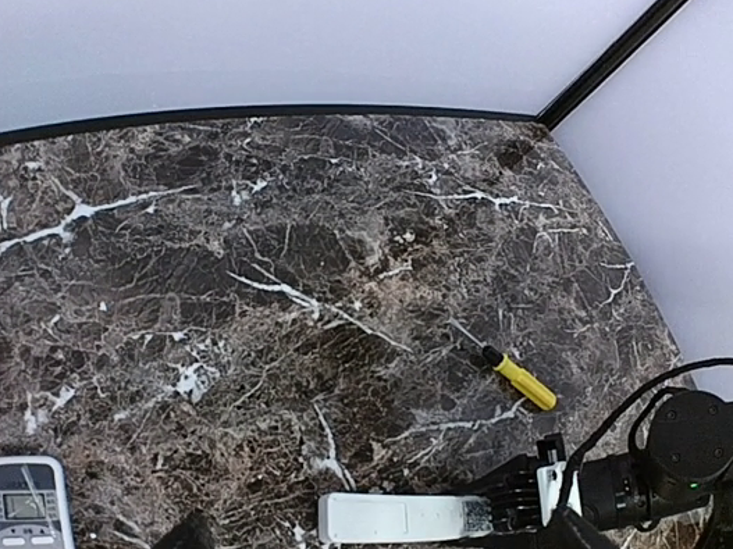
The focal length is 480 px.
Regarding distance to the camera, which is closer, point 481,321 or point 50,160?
point 50,160

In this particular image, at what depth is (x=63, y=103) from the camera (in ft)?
1.159

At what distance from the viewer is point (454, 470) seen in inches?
14.78

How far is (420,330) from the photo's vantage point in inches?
17.01

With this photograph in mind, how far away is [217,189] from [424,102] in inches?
14.24

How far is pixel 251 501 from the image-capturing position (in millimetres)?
292

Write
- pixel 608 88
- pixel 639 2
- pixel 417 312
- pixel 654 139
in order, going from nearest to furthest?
pixel 417 312, pixel 639 2, pixel 654 139, pixel 608 88

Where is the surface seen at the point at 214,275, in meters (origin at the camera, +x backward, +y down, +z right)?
(-0.362, 0.001, -0.119)

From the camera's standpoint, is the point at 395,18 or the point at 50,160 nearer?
the point at 50,160

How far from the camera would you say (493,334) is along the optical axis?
0.474m

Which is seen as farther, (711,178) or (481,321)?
(711,178)

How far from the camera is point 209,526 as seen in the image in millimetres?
271

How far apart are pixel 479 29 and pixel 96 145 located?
46.2 centimetres

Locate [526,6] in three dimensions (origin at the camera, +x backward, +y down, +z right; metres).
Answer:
(-0.530, -0.349, 0.206)

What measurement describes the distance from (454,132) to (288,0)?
31.1 cm

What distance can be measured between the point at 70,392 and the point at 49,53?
0.270 metres

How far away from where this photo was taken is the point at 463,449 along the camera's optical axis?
0.391 metres

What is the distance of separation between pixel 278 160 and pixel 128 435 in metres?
0.289

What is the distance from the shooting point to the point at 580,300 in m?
0.580

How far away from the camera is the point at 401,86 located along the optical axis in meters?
0.585

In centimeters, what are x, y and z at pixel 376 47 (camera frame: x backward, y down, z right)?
(-49.8, -25.5, 1.1)

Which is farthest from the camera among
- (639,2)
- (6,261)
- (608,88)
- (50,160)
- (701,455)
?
(608,88)

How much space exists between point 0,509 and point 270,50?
0.446 metres
